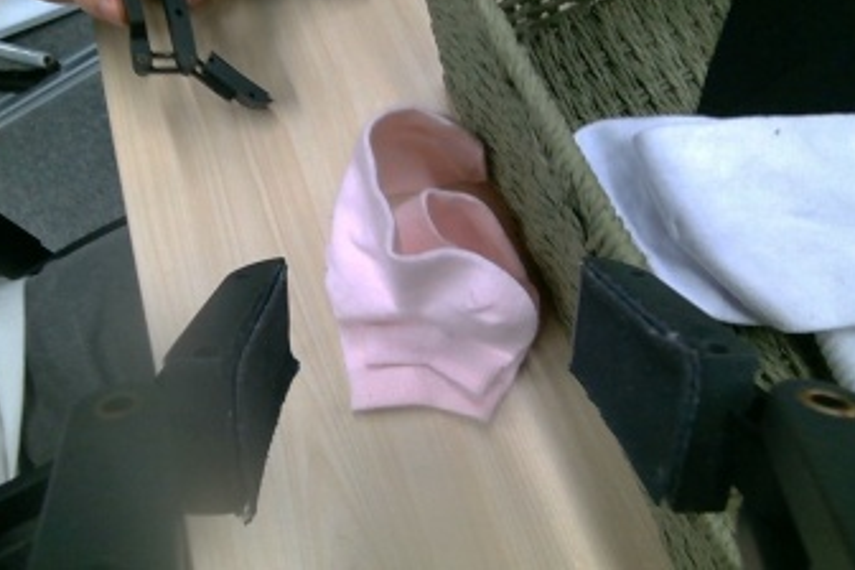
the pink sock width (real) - 8.4 centimetres.
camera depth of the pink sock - 20.3 centimetres.
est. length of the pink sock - 12.2 centimetres.
